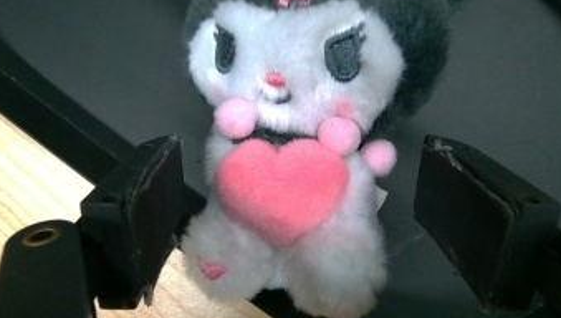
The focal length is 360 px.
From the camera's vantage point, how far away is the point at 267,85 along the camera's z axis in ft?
0.294

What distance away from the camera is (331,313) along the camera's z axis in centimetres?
8.2

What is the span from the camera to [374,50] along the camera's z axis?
0.085 metres

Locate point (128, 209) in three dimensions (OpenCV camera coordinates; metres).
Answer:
(-0.028, 0.009, 0.066)

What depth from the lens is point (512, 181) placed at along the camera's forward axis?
0.074 meters

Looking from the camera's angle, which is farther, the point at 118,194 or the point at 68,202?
the point at 68,202

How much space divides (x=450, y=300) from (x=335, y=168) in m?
0.084

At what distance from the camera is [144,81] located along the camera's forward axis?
13.6 centimetres

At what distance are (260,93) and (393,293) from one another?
0.092 m

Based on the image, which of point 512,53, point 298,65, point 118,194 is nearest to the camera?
point 118,194

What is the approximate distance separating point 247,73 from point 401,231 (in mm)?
83

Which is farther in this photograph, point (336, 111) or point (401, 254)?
point (401, 254)

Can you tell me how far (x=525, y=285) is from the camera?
7.1 centimetres

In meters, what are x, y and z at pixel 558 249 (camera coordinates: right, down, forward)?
(0.051, 0.016, 0.068)

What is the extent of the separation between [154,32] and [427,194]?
111 mm

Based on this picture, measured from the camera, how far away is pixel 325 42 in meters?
0.085

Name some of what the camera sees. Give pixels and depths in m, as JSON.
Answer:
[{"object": "plush toy", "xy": [297, 134], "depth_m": 0.091}]

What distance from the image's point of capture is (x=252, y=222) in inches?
3.41
